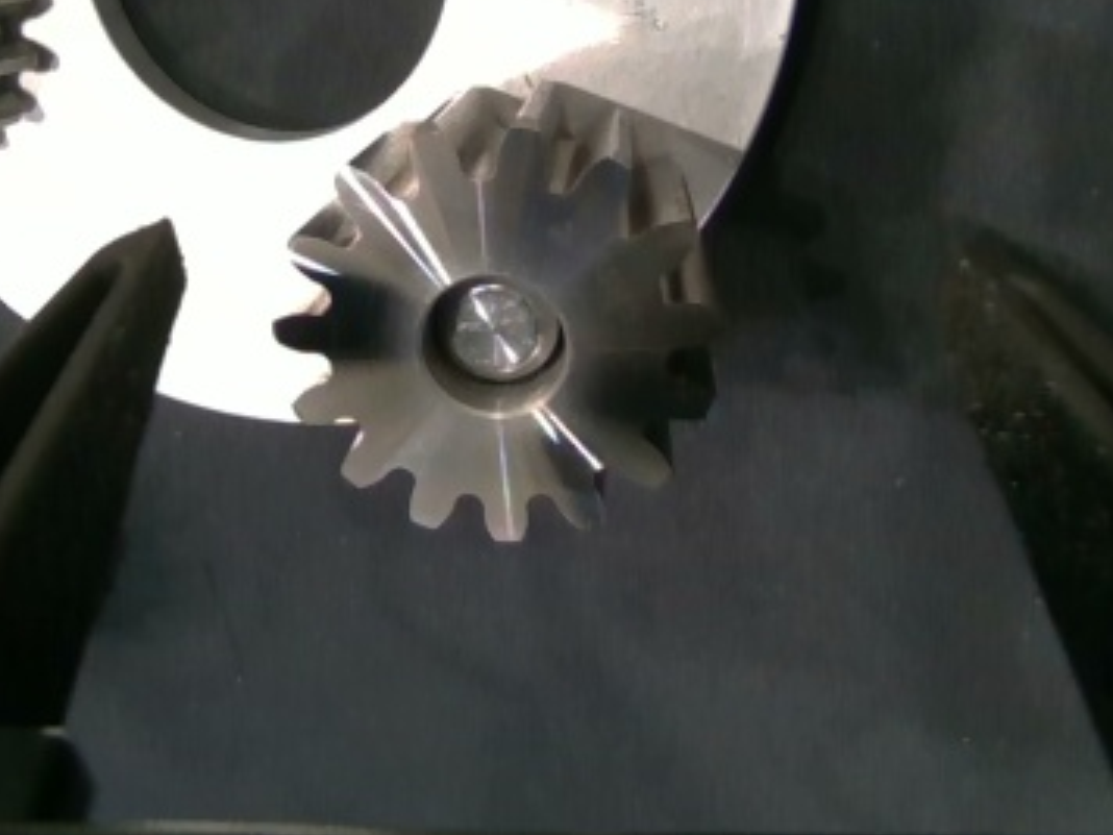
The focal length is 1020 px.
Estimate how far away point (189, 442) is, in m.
0.170
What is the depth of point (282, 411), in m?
0.151
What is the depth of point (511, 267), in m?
0.105
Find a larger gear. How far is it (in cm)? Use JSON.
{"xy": [514, 323], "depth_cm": 11.0}
